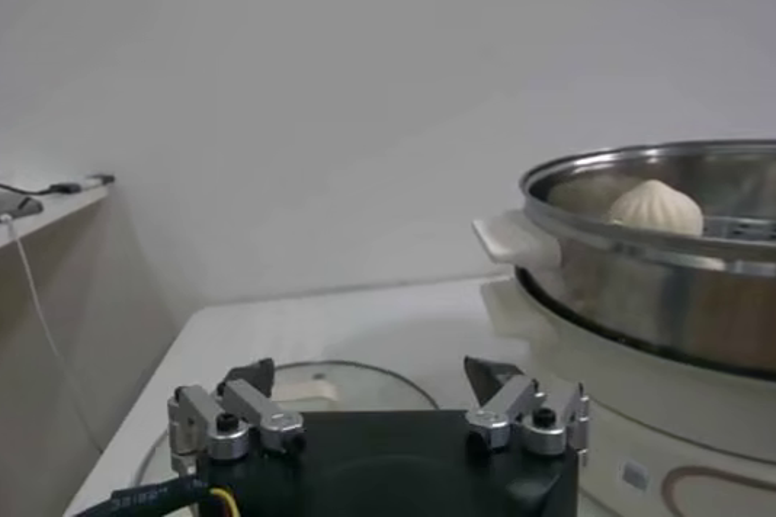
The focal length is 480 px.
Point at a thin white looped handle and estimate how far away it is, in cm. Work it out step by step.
Pixel: (518, 243)
Edges: (486, 251), (548, 234)
Size in the image = √((548 - 486)² + (251 - 234)²) = 64 px
Physical size ≈ 4.2 cm
Depth = focal length · physical size / size in the image = 480 · 4.2 / 64 = 31.5 cm
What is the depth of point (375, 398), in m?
0.49
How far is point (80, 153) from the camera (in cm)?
69.7
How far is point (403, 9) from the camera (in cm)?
62.0
